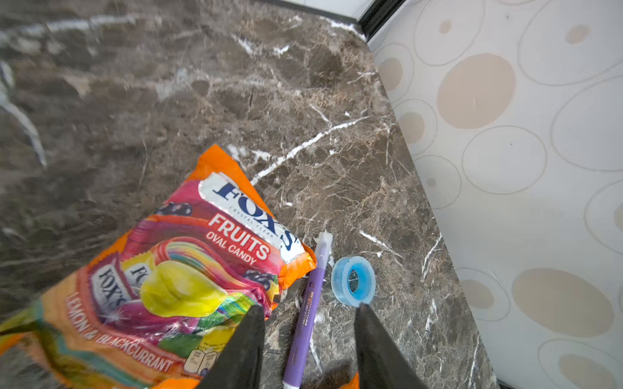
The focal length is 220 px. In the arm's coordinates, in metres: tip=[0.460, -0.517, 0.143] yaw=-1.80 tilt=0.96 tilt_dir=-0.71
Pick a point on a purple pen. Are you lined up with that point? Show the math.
Purple pen: at (303, 330)
Going straight down, the gripper lands at: (235, 298)
Error right in the picture ≈ 0.062 m
Error up in the picture ≈ -0.027 m
Picture right, in the arm's axes = (cos(yaw), sin(yaw)) = (cos(-1.80), sin(-1.80)) = (-0.227, -0.974)
Picture up, in the arm's axes = (-sin(yaw), cos(yaw)) = (0.974, -0.227)
Move = error right × picture right + error up × picture up = 0.062 × (-0.227, -0.974) + (-0.027) × (0.974, -0.227) = (-0.040, -0.054) m
Goal = tip + move = (0.460, -0.517) + (-0.040, -0.054) = (0.420, -0.571) m
Length of the move = √((-0.040)² + (-0.054)²) = 0.067 m
Lined up (within 0.02 m)? 0.067 ≥ 0.02, so no
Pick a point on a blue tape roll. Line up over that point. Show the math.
Blue tape roll: at (353, 281)
Going straight down, the gripper lands at: (235, 298)
Error right in the picture ≈ 0.124 m
Error up in the picture ≈ 0.011 m
Picture right, in the arm's axes = (cos(yaw), sin(yaw)) = (cos(-1.80), sin(-1.80)) = (-0.227, -0.974)
Picture up, in the arm's axes = (-sin(yaw), cos(yaw)) = (0.974, -0.227)
Move = error right × picture right + error up × picture up = 0.124 × (-0.227, -0.974) + 0.011 × (0.974, -0.227) = (-0.017, -0.123) m
Goal = tip + move = (0.460, -0.517) + (-0.017, -0.123) = (0.443, -0.640) m
Length of the move = √((-0.017)² + (-0.123)²) = 0.124 m
Lined up before the move (within 0.02 m)? 0.124 ≥ 0.02, so no
